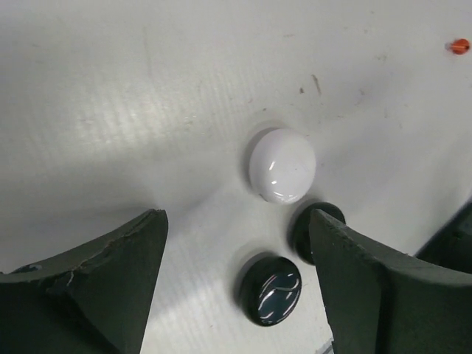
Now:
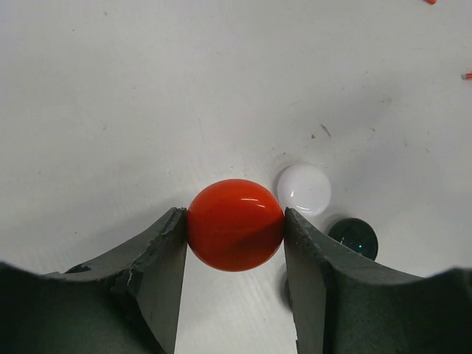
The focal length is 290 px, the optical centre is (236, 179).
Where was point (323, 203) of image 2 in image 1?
[304, 186]
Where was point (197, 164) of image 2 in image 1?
[135, 112]
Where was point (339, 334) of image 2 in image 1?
on the gripper
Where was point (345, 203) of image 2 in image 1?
[319, 182]
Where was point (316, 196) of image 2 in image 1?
[299, 178]
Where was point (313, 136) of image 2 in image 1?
[301, 90]
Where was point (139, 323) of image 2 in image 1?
on the gripper
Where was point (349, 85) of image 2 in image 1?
[352, 25]
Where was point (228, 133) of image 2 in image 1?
[192, 65]
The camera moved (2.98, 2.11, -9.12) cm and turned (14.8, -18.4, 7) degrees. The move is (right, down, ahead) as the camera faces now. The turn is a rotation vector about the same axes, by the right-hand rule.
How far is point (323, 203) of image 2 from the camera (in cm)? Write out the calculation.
Match in image 1: (304, 186)
Lens distortion: small
Corrected for the turn = (304, 186) rotated by (-14.8, 18.4, -7) degrees = (426, 254)
Shift in x = 426 − 323 = 103 px
Pixels from centre = 426 − 236 = 190 px
Depth = (focal length × move right − pixels from centre × move ahead) / shift = (290 × 2.98 − 190 × (-9.12)) / 103 = (864.2 − (-1732.8)) / 103 = 2597 / 103 = 25.2 cm
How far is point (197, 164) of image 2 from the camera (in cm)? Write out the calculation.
Match in image 1: (135, 112)
Lens distortion: small
Corrected for the turn = (135, 112) rotated by (-14.8, 18.4, -7) degrees = (231, 196)
Shift in x = 231 − 197 = 34 px
Pixels from centre = 231 − 236 = -5 px
Depth = (focal length × move right − pixels from centre × move ahead) / shift = (290 × 2.98 − (-5) × (-9.12)) / 34 = (864.2 − 45.6) / 34 = 818.6 / 34 = 24.1 cm
